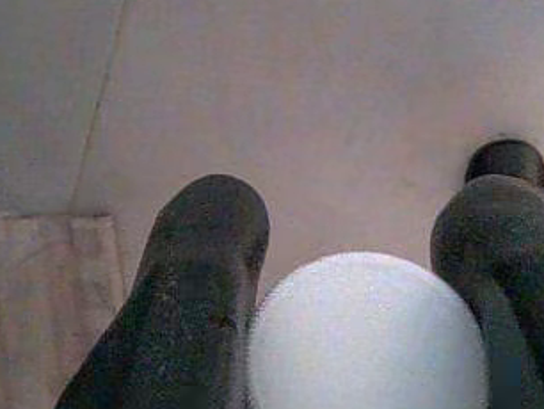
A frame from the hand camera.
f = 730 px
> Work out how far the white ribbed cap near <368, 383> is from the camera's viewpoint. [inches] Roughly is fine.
3in
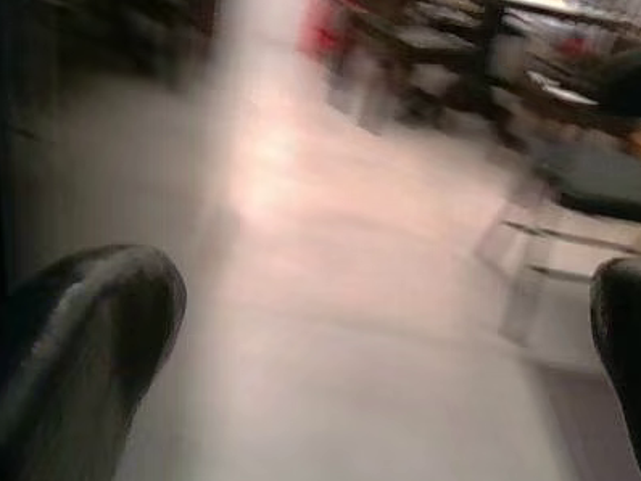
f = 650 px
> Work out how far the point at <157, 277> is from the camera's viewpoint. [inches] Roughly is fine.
4in
